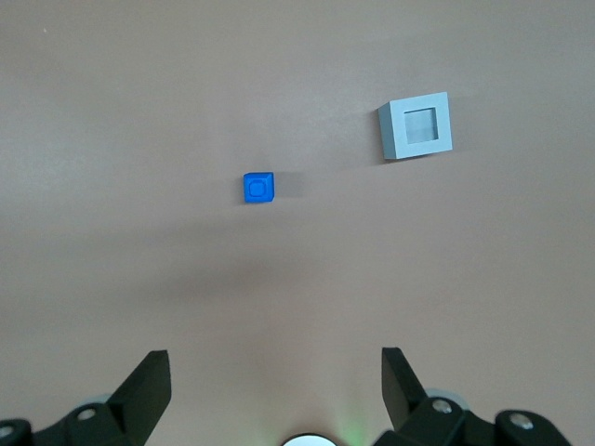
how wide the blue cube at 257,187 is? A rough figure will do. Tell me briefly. 2 in or so.
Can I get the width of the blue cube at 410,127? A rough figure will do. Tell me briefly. Around 4 in, I'd say.
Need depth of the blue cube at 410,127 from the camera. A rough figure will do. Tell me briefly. Close to 22 in.
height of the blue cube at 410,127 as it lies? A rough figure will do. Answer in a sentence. It stands 3 in high.
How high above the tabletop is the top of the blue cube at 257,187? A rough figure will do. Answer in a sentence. Its top is 3 in up.
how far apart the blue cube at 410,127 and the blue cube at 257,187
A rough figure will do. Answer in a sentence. That's roughly 10 in.
